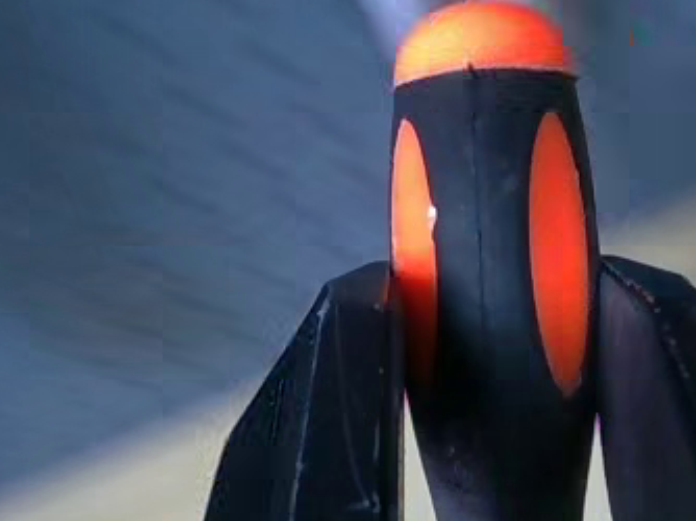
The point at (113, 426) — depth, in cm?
35.1 cm
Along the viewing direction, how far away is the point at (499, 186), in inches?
3.5 in
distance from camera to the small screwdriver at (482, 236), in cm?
9.0 cm
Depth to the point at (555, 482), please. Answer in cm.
9.2 cm
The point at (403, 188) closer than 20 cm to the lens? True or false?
true
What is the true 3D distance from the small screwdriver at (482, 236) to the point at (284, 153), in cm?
15.3 cm
